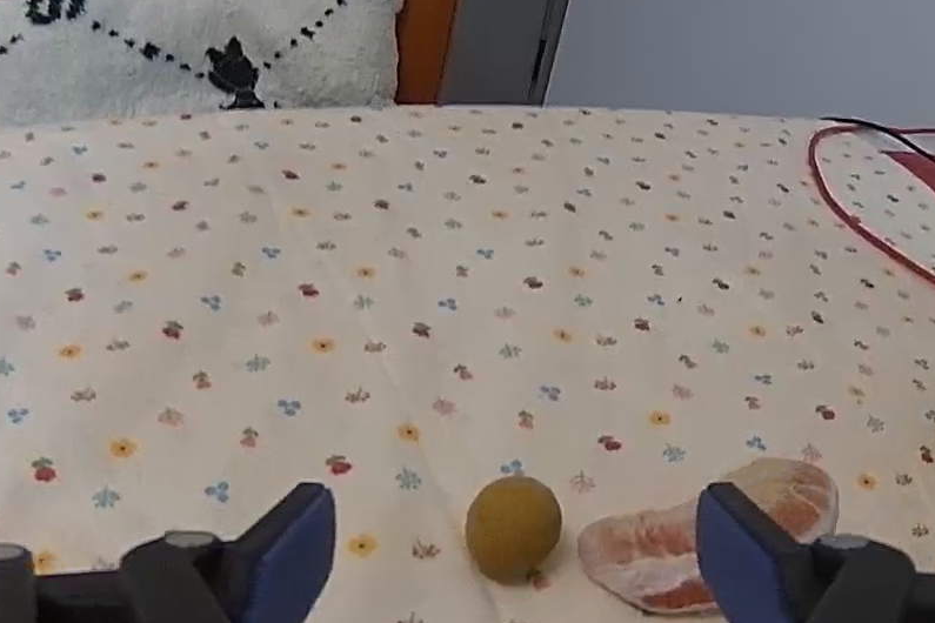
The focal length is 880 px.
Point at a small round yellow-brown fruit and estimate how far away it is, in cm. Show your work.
Pixel: (515, 523)
Edges: (475, 562), (548, 489)
Span in pixels = sqrt((548 - 475)^2 + (562 - 489)^2) = 103 px
Physical span: about 2.8 cm
Depth = focal length * physical span / span in pixels = 880 * 2.8 / 103 = 23.9 cm
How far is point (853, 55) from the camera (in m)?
1.183
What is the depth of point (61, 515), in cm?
21.1
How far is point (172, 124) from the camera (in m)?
0.402
